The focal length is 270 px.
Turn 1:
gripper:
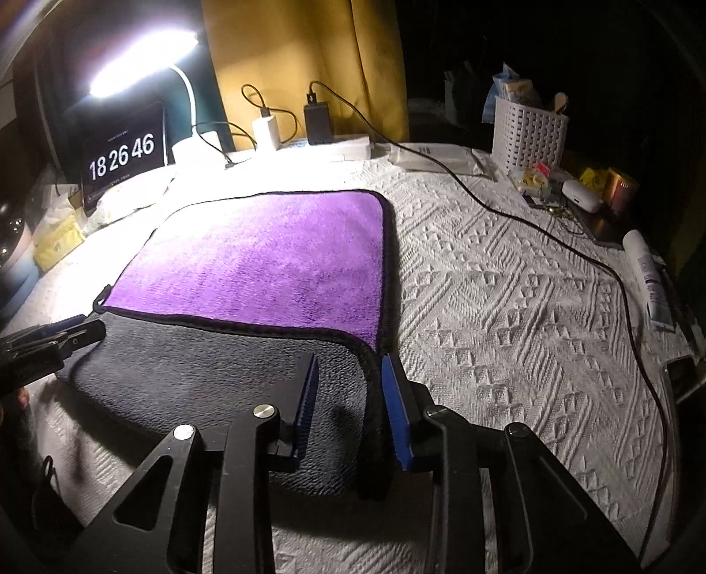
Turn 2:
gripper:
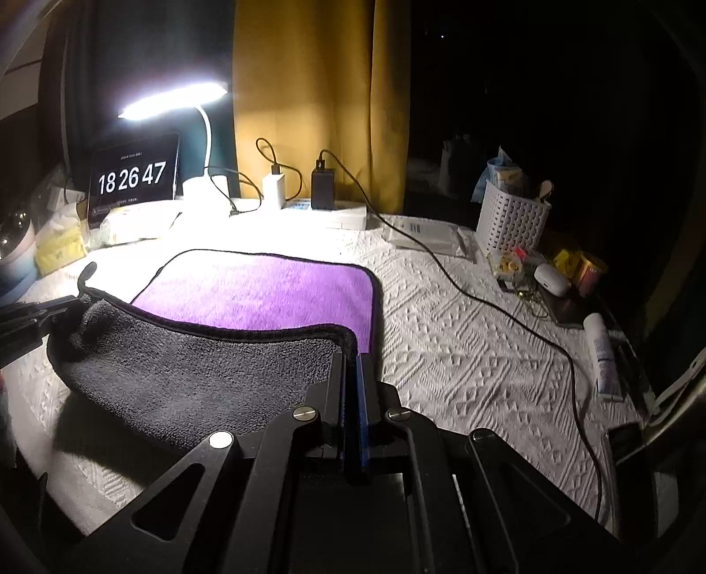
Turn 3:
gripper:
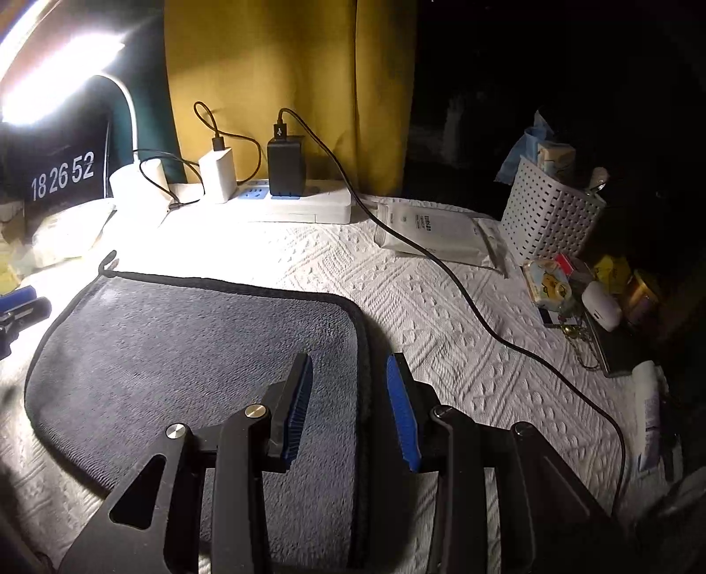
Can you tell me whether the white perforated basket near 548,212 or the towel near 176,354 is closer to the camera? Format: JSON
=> {"answer": "towel"}
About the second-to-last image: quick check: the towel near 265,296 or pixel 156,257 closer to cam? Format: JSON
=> {"answer": "towel near 265,296"}
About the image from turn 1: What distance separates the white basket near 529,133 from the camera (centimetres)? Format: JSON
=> {"answer_cm": 26.9}
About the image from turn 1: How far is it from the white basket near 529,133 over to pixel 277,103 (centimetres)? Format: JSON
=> {"answer_cm": 40.5}
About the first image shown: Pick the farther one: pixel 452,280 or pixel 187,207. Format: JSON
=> {"answer": "pixel 187,207"}
